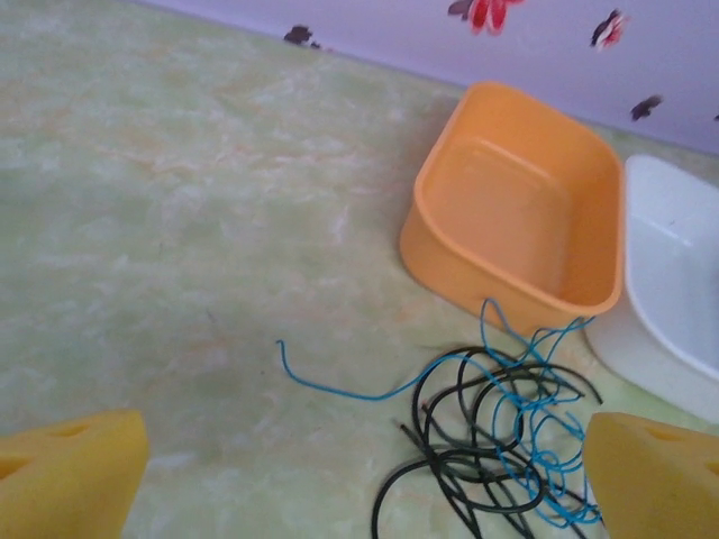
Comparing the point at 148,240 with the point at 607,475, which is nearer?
the point at 607,475

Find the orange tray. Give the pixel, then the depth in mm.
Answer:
[518, 213], 422 mm

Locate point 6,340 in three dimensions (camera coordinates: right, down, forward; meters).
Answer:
(-0.191, 0.039, 0.237)

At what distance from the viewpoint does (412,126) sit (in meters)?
0.461

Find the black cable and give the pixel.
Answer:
[418, 404]

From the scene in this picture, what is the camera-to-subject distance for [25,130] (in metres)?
0.316

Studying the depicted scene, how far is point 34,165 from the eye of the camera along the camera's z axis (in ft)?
0.992

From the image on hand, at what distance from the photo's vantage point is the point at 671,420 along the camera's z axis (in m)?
0.339

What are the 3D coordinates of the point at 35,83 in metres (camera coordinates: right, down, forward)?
(-0.256, -0.146, 0.345)

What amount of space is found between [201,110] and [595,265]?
353 mm

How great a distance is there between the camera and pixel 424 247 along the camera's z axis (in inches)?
12.12

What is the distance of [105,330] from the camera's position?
25.5 cm

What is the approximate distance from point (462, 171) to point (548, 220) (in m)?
0.097

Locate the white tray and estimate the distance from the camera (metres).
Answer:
[674, 291], 0.427 metres

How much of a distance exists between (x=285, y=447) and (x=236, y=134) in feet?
0.855

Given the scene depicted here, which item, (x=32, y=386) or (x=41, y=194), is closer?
(x=32, y=386)

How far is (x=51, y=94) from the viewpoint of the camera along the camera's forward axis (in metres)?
0.342

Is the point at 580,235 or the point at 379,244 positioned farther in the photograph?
the point at 580,235

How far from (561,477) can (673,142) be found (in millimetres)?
613

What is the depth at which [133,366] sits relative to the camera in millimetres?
248

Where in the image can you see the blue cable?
(337,391)
